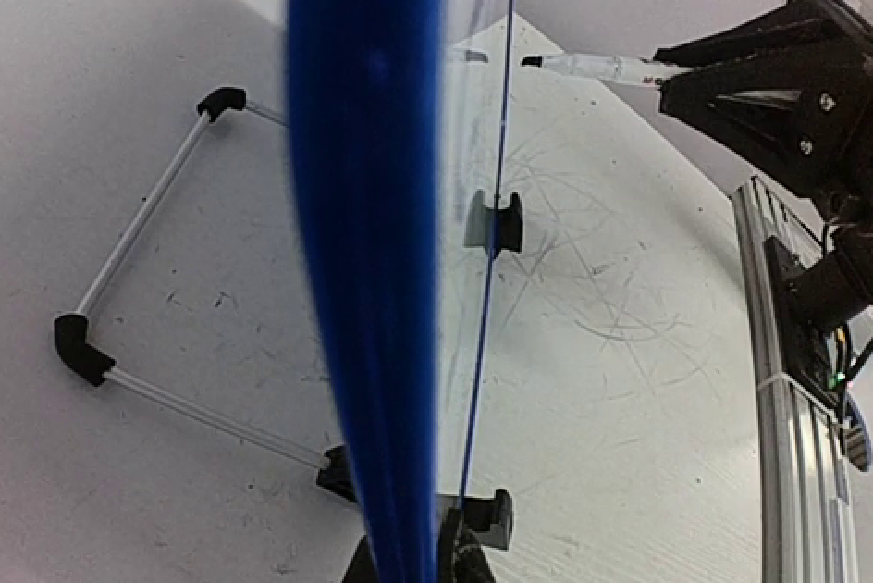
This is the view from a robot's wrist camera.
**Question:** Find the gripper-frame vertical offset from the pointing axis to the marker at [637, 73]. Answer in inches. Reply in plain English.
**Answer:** You'd move 1.9 in up.

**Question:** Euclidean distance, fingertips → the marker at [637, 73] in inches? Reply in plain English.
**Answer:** 6.8 in away.

